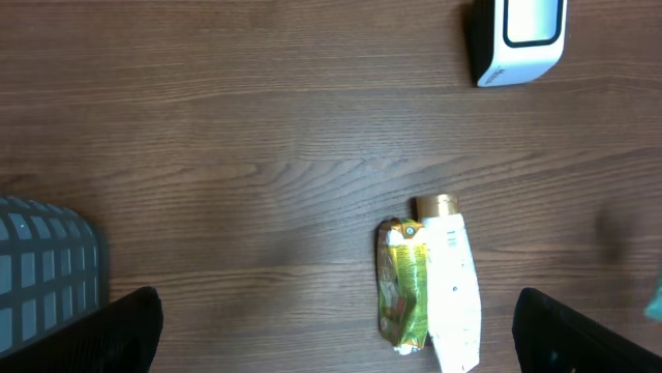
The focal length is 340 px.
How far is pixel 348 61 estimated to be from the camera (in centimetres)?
42.7

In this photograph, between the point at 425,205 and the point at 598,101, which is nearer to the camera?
the point at 425,205

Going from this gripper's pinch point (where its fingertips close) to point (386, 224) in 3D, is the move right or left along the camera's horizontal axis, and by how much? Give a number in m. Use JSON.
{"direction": "right", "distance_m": 0.064}

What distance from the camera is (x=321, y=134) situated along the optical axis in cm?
41.6

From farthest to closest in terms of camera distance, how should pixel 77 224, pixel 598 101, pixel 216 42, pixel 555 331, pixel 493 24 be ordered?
pixel 598 101 → pixel 216 42 → pixel 493 24 → pixel 77 224 → pixel 555 331

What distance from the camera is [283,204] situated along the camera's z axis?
0.403 m

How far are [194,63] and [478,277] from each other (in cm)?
43.8

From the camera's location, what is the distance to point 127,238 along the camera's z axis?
0.383 m

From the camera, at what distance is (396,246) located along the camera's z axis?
0.365 m

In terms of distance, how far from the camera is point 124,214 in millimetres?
385

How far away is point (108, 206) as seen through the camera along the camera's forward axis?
0.384 meters

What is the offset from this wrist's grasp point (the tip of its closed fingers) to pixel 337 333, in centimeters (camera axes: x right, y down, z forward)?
(0.7, 13.8, 30.0)

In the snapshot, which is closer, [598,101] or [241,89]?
[241,89]

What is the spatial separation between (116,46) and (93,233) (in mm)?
225

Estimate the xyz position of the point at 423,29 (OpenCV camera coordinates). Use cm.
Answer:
(12.0, -20.8, 44.1)

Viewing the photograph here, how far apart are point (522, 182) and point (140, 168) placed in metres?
0.475

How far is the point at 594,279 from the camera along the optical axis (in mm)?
432

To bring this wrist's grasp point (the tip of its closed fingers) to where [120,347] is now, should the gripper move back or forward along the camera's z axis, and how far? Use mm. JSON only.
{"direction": "back", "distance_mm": 17}

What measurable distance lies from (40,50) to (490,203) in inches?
22.76

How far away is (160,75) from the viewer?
15.90 inches

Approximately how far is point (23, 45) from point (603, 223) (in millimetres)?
756

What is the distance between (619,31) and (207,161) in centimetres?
58.8

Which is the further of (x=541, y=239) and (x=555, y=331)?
(x=541, y=239)

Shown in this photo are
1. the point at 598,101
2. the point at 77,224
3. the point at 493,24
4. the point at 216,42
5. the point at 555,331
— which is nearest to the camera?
the point at 555,331

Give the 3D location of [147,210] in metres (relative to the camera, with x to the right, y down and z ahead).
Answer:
(-0.215, 0.027, 0.388)

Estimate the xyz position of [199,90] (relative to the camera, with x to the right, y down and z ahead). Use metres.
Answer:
(-0.162, -0.118, 0.407)

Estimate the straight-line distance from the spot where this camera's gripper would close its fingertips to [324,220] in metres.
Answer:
0.311
